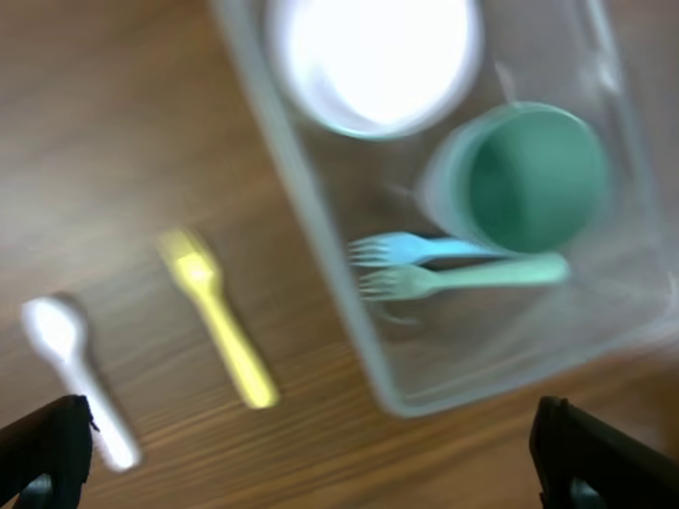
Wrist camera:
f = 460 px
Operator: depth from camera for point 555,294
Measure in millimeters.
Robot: approximately 360 mm
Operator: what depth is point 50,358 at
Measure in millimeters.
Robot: approximately 344 mm
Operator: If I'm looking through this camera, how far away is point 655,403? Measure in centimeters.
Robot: approximately 38.1 cm
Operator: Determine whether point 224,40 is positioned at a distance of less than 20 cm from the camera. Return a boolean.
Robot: false
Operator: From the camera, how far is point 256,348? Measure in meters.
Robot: approximately 0.353 m
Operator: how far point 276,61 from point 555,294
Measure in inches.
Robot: approximately 10.6 in
